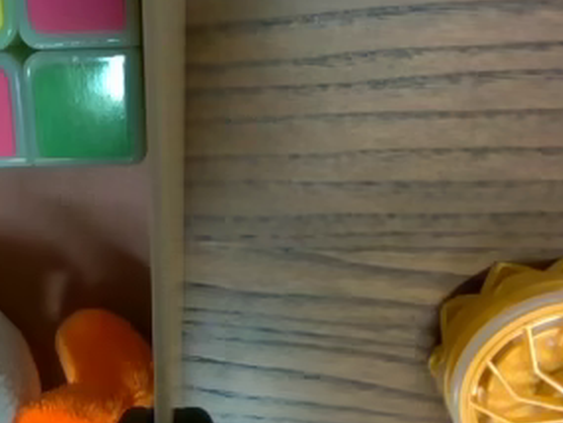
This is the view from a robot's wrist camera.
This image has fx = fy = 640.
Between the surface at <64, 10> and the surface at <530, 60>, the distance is 0.109 m.
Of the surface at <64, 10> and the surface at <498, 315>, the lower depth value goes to the surface at <64, 10>.
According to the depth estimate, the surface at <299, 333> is 0.179 m from the camera.
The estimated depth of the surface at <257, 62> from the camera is 0.154 m.
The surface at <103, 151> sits 0.111 m from the camera.
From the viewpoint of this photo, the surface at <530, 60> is 0.161 m away.
